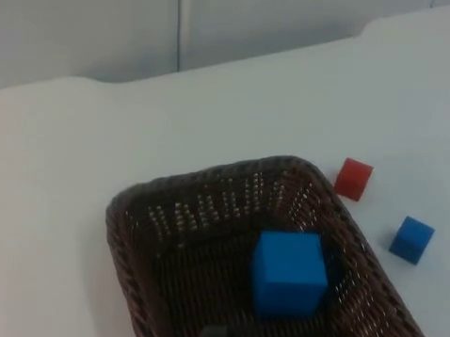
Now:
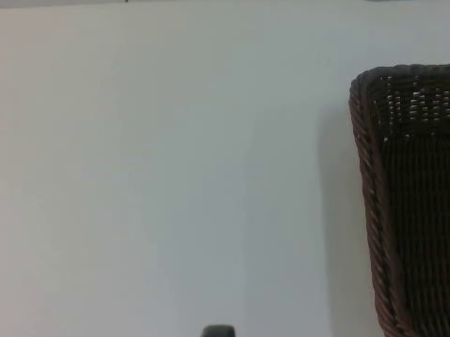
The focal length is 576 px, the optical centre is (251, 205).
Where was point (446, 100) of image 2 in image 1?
[211, 204]
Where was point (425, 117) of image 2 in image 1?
[194, 224]
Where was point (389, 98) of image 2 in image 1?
[152, 215]
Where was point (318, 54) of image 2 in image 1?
[65, 158]
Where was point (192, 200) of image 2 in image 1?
out of view
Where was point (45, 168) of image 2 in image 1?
out of view
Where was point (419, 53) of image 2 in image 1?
[175, 139]
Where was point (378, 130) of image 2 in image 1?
[148, 249]
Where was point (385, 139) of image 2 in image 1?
[158, 256]
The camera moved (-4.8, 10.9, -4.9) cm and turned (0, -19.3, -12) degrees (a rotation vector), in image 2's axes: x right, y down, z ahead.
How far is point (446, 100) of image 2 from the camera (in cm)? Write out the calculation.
Same point in image 1: (211, 204)
Lens distortion: small
Corrected for the turn = (211, 204) rotated by (0, 19.3, 12) degrees = (409, 216)
Disparity in y = 216 − 100 = 116 px
Pixels from centre = 216 − 205 = 11 px
Depth = (focal length × move down − pixels from centre × move ahead) / disparity = (576 × 10.9 − 11 × (-4.9)) / 116 = (6278.4 − (-53.9)) / 116 = 6332.3 / 116 = 54.6 cm
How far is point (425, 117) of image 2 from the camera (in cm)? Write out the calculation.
Same point in image 1: (194, 224)
Lens distortion: small
Corrected for the turn = (194, 224) rotated by (0, 19.3, 12) degrees = (387, 233)
Disparity in y = 233 − 117 = 116 px
Pixels from centre = 233 − 205 = 28 px
Depth = (focal length × move down − pixels from centre × move ahead) / disparity = (576 × 10.9 − 28 × (-4.9)) / 116 = (6278.4 − (-137.2)) / 116 = 6415.6 / 116 = 55.3 cm
